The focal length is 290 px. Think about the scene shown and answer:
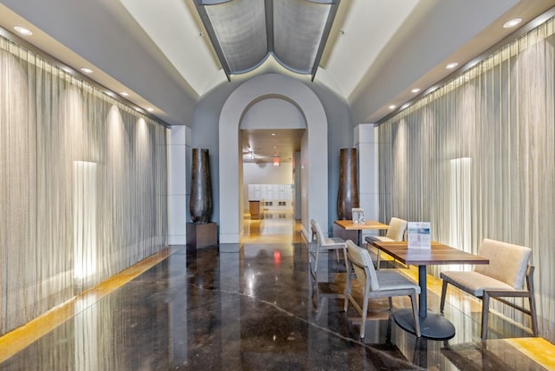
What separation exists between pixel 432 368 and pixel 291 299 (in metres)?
1.75

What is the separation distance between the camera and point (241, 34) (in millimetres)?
5577

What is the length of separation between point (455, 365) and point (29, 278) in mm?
4239

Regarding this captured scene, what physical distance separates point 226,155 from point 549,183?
585 cm

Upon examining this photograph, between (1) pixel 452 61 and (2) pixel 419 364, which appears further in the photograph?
(1) pixel 452 61

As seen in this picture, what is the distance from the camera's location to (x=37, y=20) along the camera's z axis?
2706 mm

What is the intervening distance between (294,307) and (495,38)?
362cm

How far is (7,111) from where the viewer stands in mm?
2883

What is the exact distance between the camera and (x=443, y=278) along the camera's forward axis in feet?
10.6

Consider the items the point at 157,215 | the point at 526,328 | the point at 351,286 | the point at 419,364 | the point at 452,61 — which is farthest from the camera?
the point at 157,215

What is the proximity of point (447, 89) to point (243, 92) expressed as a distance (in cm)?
445

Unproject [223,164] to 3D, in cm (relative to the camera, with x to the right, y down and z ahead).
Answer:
(-132, -53, 710)

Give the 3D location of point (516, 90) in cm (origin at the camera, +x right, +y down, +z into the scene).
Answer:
(249, -99, 302)

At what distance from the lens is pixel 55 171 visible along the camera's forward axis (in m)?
3.56

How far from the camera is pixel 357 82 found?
21.3ft

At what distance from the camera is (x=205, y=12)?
14.8 ft

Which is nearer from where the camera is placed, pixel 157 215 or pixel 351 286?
pixel 351 286

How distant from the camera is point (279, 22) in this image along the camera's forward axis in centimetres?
561

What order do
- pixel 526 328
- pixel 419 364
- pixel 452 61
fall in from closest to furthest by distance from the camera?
pixel 419 364 → pixel 526 328 → pixel 452 61

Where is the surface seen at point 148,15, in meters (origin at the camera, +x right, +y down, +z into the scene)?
(-1.90, -2.50, 4.25)

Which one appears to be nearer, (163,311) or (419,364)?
(419,364)

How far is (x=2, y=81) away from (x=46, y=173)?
1.06 m

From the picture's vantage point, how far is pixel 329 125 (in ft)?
24.9
